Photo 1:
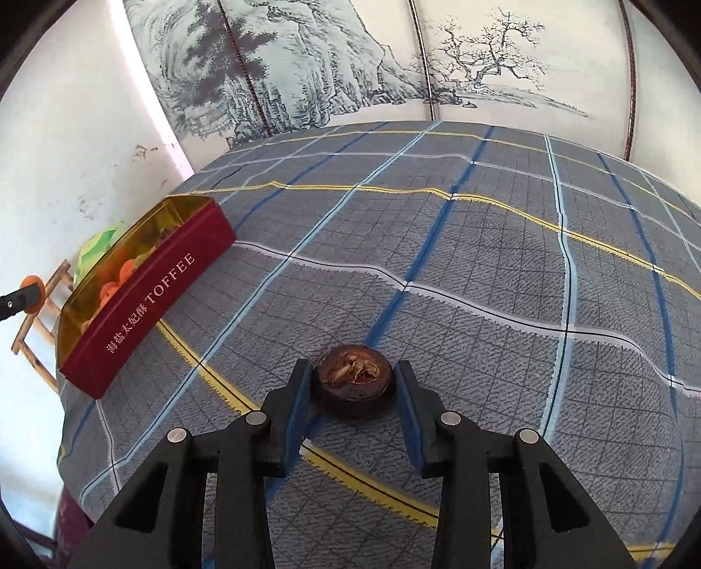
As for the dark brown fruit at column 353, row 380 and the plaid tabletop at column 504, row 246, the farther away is the plaid tabletop.
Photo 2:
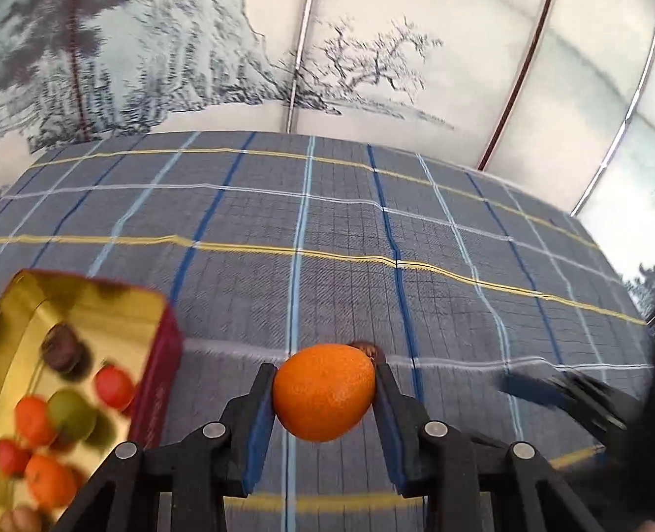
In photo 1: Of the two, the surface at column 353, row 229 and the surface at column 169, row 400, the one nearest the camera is the surface at column 169, row 400.
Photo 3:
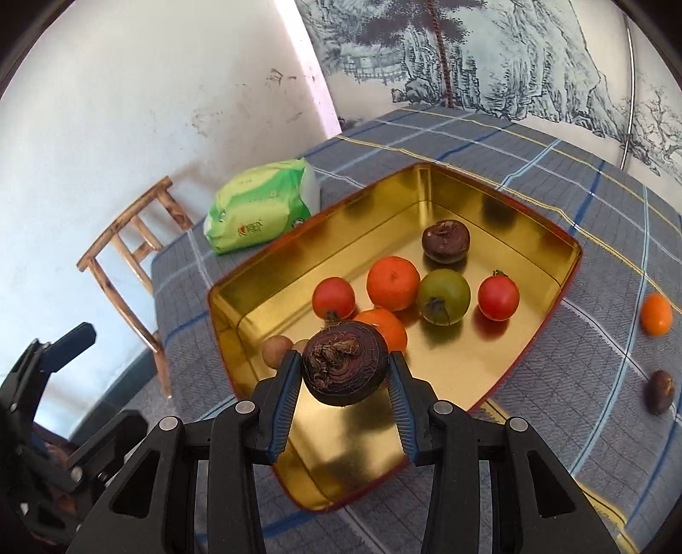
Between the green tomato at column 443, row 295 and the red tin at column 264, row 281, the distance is 143 mm.
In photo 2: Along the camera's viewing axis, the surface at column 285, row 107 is 595 mm out.
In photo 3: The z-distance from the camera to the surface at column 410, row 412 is 79 mm.
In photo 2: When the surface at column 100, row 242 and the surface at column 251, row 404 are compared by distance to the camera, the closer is the surface at column 251, row 404.
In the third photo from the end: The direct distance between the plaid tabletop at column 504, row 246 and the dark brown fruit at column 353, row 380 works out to 144 mm.
